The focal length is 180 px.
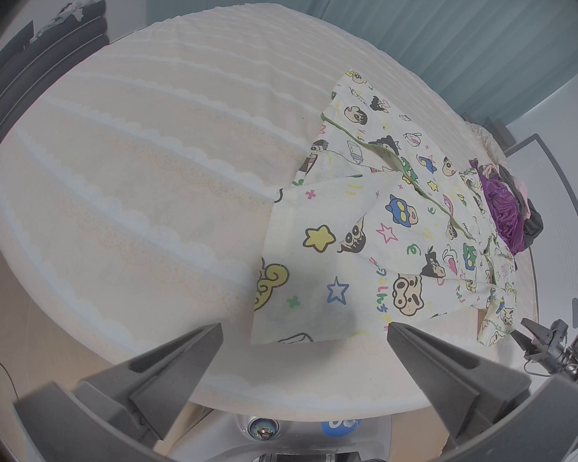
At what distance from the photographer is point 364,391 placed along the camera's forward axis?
0.115 metres

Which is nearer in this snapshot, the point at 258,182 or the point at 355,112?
the point at 258,182

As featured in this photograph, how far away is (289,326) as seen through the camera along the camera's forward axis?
0.388ft

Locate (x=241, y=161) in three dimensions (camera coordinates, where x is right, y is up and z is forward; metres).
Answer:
(-0.044, 0.064, 0.160)

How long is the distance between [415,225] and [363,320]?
0.453ft

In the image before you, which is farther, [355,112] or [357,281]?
[355,112]

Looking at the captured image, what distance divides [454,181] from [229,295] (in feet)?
1.438

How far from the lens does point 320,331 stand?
0.394ft

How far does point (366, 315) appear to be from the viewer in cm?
13.3

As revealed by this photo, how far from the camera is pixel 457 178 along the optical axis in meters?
0.275

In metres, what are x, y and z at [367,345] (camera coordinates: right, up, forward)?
(0.065, -0.097, 0.128)

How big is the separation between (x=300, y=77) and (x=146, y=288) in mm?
345

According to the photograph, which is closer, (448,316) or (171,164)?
(171,164)

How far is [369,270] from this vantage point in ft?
0.484

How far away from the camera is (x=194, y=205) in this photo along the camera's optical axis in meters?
0.133

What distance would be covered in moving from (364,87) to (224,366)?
46.8 cm

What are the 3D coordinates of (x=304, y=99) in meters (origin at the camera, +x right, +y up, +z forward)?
(0.019, 0.186, 0.223)

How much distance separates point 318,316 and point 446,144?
58.6cm

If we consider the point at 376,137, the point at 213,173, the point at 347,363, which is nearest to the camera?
the point at 347,363

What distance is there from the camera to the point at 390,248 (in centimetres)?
16.6

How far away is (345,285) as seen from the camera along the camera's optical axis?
0.136 meters

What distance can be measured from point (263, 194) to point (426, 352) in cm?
15.1

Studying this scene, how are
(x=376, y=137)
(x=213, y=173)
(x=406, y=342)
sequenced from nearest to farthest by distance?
(x=406, y=342) → (x=213, y=173) → (x=376, y=137)
